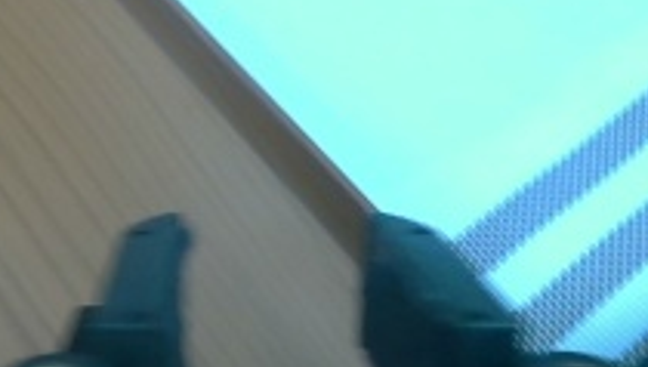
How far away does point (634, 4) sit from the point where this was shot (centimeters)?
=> around 23.2 cm
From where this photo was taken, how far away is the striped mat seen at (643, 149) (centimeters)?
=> around 20.2 cm
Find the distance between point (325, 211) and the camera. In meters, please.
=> around 0.169 m
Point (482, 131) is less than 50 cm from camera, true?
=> yes
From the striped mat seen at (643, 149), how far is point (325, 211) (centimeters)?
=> around 9.4 cm
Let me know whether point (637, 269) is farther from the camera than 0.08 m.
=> yes
